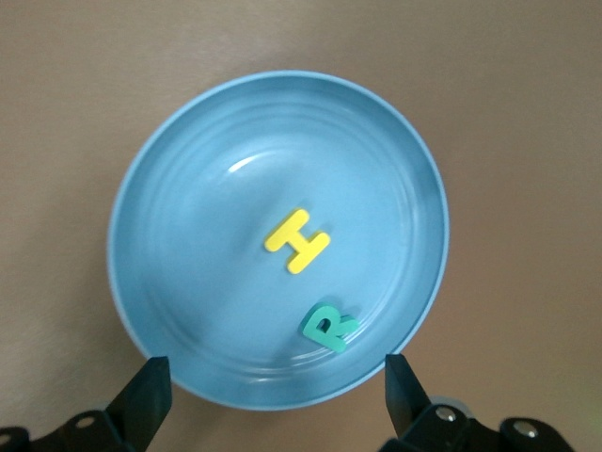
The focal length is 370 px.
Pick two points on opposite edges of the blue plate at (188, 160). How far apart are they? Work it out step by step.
Actual size ≈ 19.6 cm
Opposite edges: (156, 132), (402, 349)
Size in pixels = sqrt((402 - 156)^2 + (349 - 132)^2) = 328 px
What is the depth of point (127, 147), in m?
0.196
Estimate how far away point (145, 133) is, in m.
0.197
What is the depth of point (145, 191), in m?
0.189
